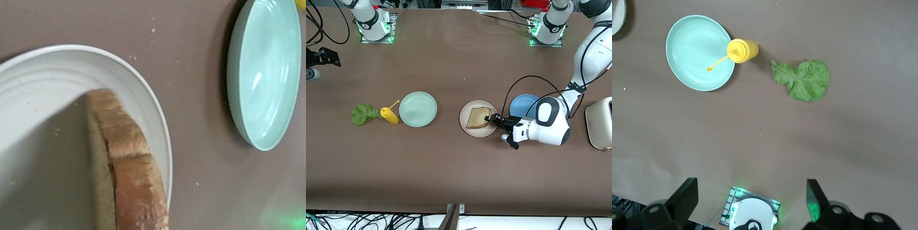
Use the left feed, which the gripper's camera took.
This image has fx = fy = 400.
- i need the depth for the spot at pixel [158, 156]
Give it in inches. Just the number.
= 12.5
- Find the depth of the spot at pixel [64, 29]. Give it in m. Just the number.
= 0.248
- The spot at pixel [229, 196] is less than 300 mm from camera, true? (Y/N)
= N
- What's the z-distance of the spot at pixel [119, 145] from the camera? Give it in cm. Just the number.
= 17.3
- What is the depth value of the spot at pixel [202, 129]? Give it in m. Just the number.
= 0.408
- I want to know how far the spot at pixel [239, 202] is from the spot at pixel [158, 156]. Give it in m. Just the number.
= 0.232
